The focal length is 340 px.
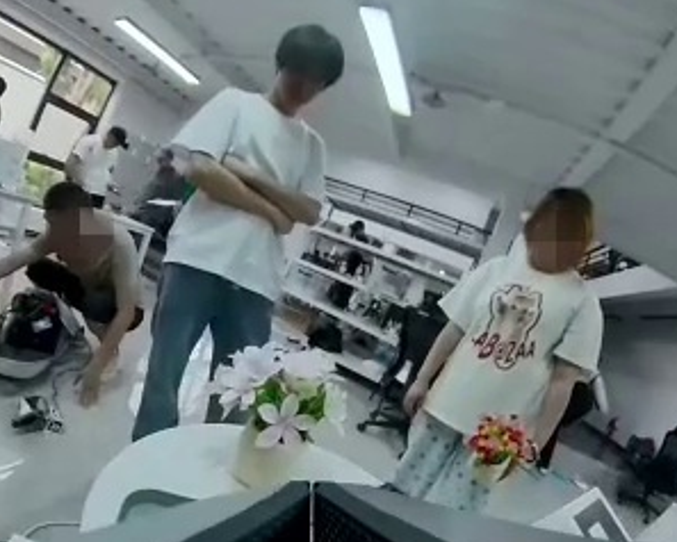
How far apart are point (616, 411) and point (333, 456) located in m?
6.68

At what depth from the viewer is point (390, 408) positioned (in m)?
2.55

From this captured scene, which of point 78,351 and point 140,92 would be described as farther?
point 140,92

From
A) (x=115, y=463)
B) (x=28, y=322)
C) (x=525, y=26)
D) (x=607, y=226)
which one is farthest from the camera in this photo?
(x=607, y=226)

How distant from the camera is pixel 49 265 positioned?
1424 mm

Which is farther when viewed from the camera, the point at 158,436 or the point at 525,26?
the point at 525,26

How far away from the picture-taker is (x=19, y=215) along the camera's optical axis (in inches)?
61.06

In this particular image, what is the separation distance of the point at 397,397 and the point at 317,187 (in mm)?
1665

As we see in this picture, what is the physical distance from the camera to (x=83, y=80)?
3.64 metres

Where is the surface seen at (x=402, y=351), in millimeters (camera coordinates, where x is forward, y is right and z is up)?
(2331, 448, -555)

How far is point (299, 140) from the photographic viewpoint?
3.523 ft

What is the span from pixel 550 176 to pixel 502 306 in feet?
10.31

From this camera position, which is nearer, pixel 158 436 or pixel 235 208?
pixel 158 436

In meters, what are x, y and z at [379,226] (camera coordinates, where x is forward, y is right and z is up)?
(4.066, 0.482, 0.526)

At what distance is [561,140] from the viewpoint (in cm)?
274.2

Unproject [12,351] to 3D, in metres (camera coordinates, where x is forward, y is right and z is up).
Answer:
(1.197, -1.537, -0.339)

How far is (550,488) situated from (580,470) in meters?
1.31

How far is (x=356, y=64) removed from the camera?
300.0 cm

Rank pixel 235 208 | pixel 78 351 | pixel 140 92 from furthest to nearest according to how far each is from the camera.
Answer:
pixel 140 92
pixel 78 351
pixel 235 208

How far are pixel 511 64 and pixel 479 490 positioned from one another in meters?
2.66

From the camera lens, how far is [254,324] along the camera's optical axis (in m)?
0.97

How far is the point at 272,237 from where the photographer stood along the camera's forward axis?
99.6 cm

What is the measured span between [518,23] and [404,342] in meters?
2.21
